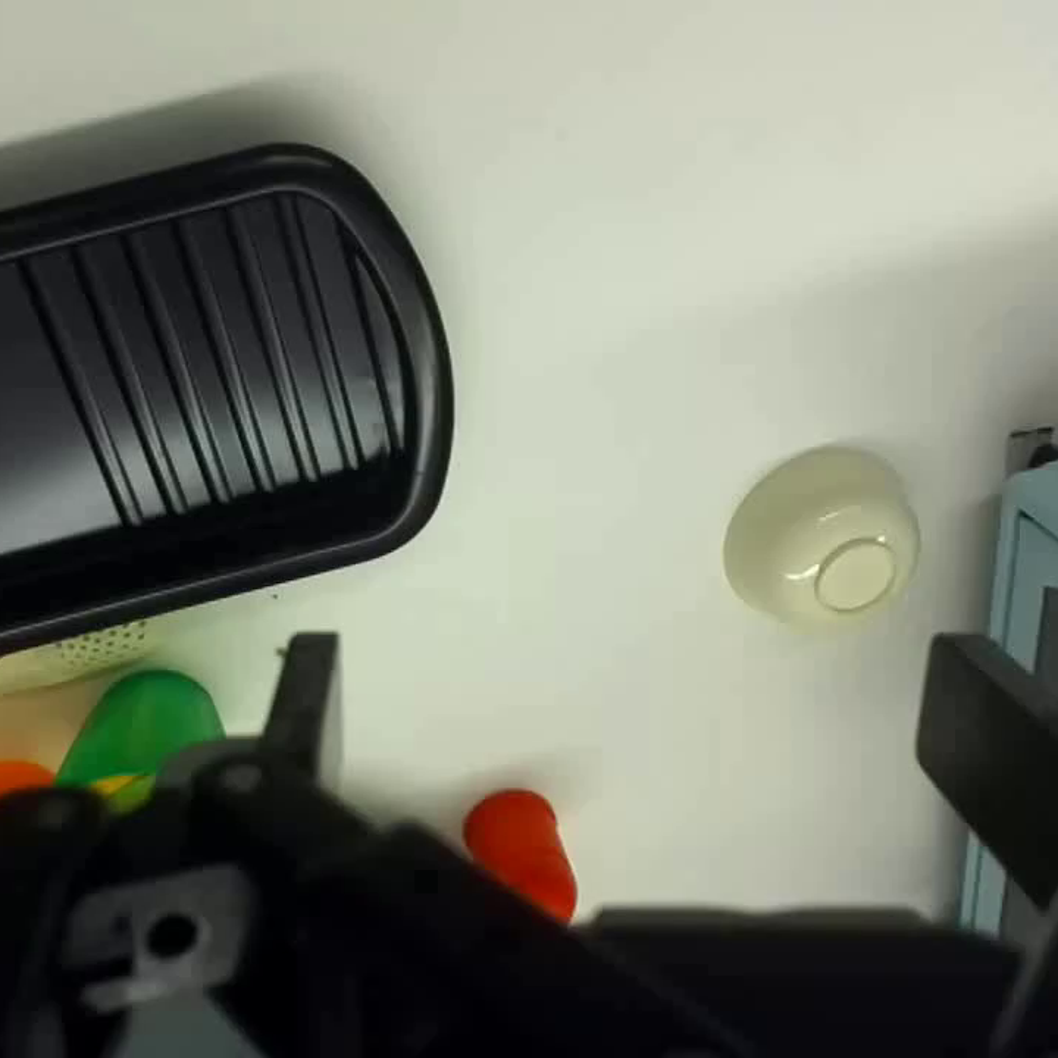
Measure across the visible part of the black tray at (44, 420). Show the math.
True span ~ 15.1 cm
Edges: (10, 211), (113, 622)
Span in pixels = sqrt((113 - 10)**2 + (622 - 211)**2) = 424 px
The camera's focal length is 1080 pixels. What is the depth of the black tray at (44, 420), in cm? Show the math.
Depth = focal length * true span / span in pixels = 1080 * 15.1 / 424 = 38.5 cm
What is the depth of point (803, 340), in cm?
42.2
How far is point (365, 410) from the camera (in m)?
0.41
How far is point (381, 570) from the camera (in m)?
0.45
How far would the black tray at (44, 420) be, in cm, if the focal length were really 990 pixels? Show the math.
Depth = focal length * true span / span in pixels = 990 * 15.1 / 424 = 35.3 cm
